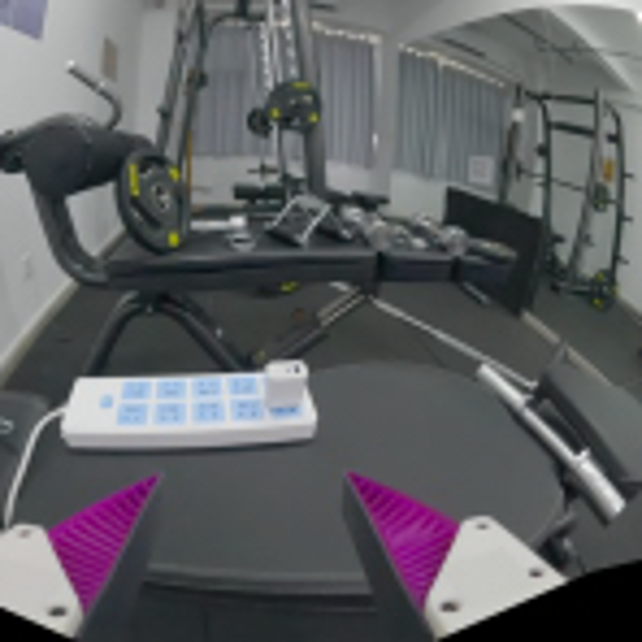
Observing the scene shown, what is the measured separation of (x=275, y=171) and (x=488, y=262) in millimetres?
2743

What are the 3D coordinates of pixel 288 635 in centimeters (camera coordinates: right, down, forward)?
(-3.2, 62.4, 55.8)

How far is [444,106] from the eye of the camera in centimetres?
446.4

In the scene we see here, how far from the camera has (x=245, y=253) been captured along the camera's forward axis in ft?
2.715

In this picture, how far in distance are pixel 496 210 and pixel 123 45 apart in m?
3.327

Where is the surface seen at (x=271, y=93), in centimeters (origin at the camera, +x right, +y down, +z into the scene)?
(-23.4, -132.8, 190.8)

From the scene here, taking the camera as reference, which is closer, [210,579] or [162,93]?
[210,579]

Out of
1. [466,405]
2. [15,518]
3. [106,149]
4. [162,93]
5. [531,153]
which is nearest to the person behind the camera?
[15,518]

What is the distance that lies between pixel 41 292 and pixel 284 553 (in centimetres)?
177.9

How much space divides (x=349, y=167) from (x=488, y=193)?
6.723ft

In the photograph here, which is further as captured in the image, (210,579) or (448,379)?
(448,379)

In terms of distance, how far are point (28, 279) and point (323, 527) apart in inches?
66.25

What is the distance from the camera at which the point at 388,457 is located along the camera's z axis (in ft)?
1.371

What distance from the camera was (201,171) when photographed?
409.7 cm

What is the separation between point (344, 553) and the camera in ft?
0.971

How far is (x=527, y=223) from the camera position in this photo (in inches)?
89.11

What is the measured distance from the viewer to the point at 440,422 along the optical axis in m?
0.483

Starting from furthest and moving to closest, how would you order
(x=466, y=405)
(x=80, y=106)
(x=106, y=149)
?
(x=80, y=106)
(x=106, y=149)
(x=466, y=405)

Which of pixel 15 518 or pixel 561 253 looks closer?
pixel 15 518

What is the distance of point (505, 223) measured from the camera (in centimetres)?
248.8

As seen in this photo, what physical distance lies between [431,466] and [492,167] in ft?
9.502

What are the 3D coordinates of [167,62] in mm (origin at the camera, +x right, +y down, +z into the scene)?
(-1433, -2700, 2984)

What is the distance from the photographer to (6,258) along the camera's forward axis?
110.5cm
